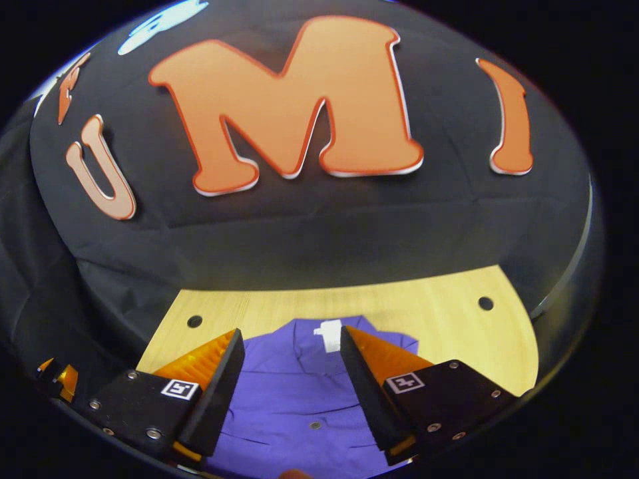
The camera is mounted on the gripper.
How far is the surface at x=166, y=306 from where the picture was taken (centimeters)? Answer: 63.7
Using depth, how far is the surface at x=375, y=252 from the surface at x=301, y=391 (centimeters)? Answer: 36.1
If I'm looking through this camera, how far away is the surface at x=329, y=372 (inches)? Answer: 14.0
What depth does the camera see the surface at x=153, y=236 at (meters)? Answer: 0.403
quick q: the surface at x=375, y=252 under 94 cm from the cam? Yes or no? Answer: yes
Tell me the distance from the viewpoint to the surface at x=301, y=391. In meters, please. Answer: 0.311
